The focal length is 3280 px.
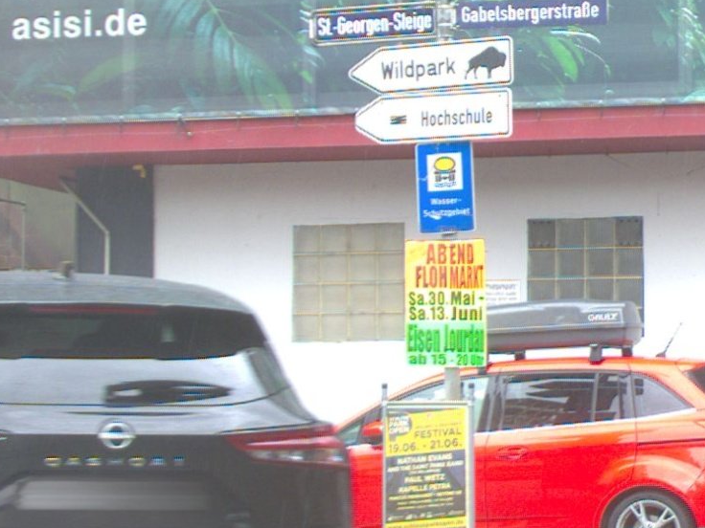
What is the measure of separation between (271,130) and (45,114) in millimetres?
1962

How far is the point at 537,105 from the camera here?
22165 mm

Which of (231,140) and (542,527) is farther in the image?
(231,140)

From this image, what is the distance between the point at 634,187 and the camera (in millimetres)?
26822

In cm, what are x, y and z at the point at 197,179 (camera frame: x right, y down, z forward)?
(-130, -71, 2789)

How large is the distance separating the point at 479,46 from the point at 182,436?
508 inches

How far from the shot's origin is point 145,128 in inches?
1061

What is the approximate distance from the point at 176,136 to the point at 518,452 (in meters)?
4.23

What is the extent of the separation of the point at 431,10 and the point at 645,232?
4.78 m

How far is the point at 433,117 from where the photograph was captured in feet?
74.3

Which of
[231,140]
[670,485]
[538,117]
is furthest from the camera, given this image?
[231,140]

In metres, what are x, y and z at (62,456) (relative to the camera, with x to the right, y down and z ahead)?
(-0.85, 0.56, 9.71)

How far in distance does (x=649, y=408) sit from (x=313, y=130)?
16.9ft

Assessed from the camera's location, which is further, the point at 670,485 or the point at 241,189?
the point at 241,189

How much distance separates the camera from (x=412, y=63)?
22.7m

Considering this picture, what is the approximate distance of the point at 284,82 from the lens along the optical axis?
87.1 ft

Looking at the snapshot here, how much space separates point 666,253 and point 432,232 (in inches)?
77.8

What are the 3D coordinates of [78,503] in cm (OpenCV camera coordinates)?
(-81, 70, 970)

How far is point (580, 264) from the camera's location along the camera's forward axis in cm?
2691

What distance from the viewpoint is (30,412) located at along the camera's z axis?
973 cm

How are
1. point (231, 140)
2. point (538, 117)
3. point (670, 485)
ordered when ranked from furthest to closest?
point (231, 140), point (670, 485), point (538, 117)

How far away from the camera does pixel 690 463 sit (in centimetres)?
2429
